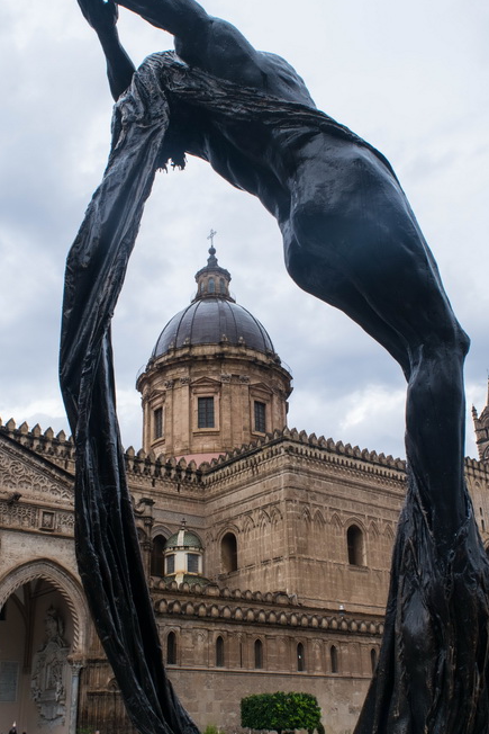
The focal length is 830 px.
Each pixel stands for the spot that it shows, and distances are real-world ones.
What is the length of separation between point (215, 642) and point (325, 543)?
10456 mm

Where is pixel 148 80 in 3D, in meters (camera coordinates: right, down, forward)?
(-0.38, -1.14, 3.33)

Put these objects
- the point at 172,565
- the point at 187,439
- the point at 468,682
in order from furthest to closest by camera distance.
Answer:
the point at 187,439, the point at 172,565, the point at 468,682

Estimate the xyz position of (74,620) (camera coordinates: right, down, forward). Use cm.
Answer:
(-439, 656, 2122)

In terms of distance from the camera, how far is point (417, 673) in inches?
103

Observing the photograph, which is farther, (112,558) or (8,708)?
(8,708)

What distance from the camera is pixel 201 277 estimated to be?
46.5 m

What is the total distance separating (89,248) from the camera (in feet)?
9.74

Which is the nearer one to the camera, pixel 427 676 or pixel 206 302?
pixel 427 676

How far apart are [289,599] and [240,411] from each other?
531 inches

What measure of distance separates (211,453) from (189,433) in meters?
1.48

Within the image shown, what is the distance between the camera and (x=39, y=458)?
21.3 meters

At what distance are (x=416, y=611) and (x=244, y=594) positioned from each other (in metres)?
23.3

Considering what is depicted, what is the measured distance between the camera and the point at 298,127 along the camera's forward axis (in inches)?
125

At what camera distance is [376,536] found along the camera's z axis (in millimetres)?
33888

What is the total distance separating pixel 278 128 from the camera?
3.22m

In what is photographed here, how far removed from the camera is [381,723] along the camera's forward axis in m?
2.69

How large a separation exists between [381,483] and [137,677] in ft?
109

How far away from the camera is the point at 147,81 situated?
131 inches

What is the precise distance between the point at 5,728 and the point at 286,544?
12366 millimetres

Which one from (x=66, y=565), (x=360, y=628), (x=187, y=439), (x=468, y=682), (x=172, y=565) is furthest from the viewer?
(x=187, y=439)

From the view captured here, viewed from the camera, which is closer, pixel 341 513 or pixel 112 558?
pixel 112 558

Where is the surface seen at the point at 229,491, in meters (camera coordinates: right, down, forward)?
(-0.62, 5.25, 34.94)
